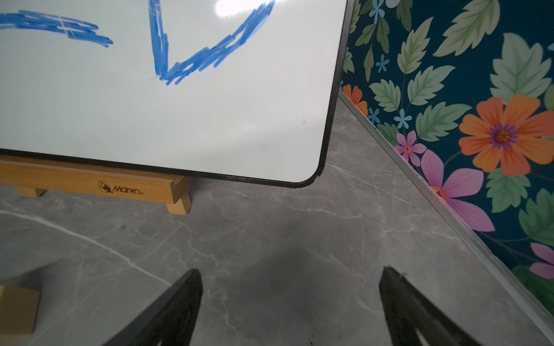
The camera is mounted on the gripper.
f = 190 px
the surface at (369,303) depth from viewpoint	6.8 in
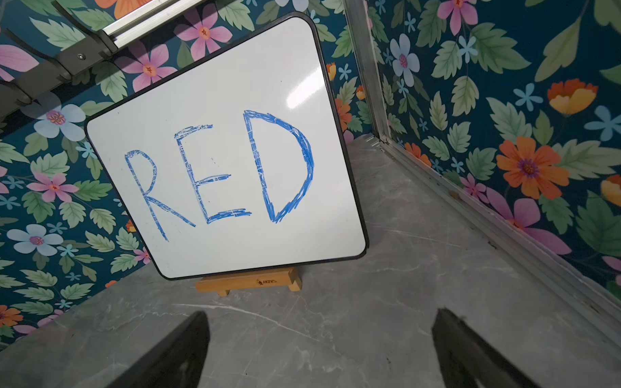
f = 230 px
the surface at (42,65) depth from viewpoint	14.0 in
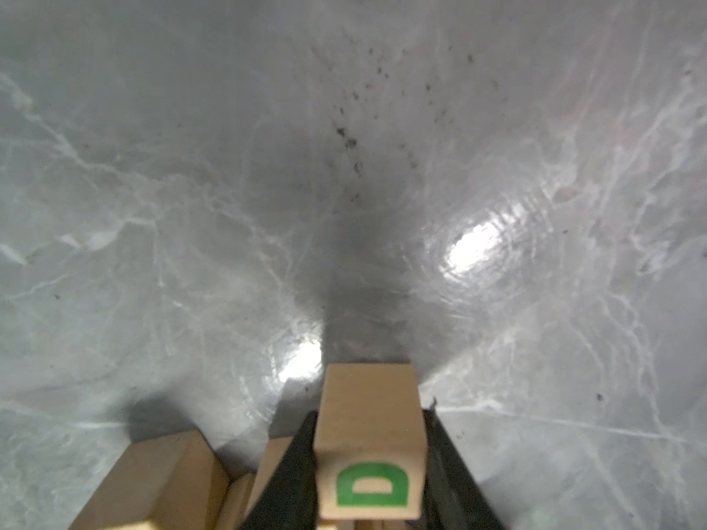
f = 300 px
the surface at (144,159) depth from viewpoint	3.2 in
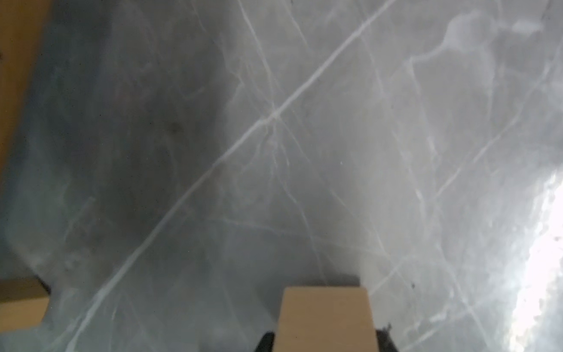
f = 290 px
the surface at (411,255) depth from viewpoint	3.8 in
